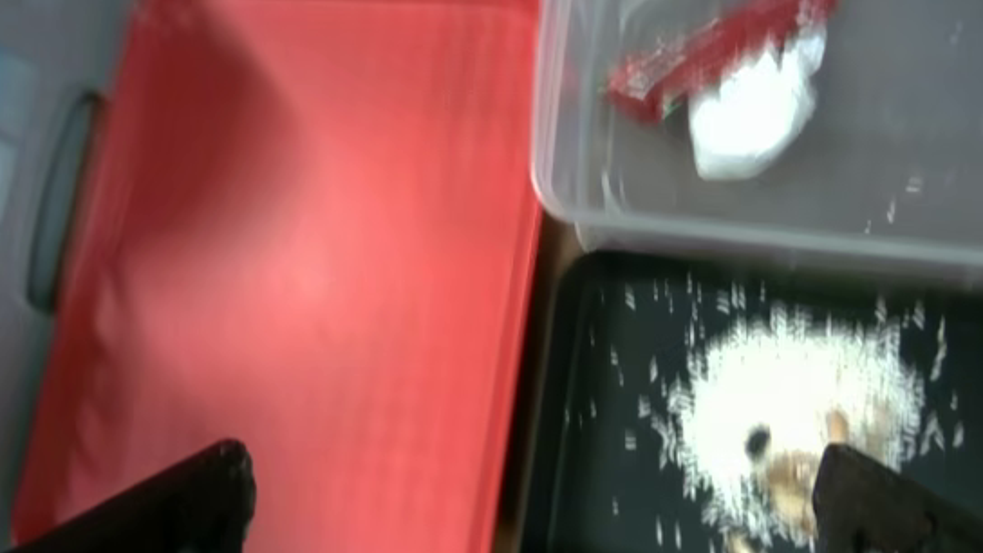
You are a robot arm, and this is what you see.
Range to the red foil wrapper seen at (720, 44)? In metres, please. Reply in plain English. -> From the viewpoint of this photo, the red foil wrapper seen at (720, 44) is 0.306 metres away.
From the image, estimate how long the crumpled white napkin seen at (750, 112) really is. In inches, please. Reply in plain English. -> The actual length of the crumpled white napkin seen at (750, 112) is close to 3.0 inches.
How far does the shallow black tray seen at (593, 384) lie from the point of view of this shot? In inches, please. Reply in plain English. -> Relative to the camera, the shallow black tray seen at (593, 384) sits at a depth of 12.5 inches.
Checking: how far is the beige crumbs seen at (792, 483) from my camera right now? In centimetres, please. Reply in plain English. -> Along the camera's viewing axis, the beige crumbs seen at (792, 483) is 28.7 centimetres out.
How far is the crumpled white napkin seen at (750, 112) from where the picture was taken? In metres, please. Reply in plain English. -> Seen from the camera, the crumpled white napkin seen at (750, 112) lies at a depth of 0.284 metres.
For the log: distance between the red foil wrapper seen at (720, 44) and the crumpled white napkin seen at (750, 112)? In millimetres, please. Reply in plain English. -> The straight-line distance between the red foil wrapper seen at (720, 44) and the crumpled white napkin seen at (750, 112) is 47 millimetres.
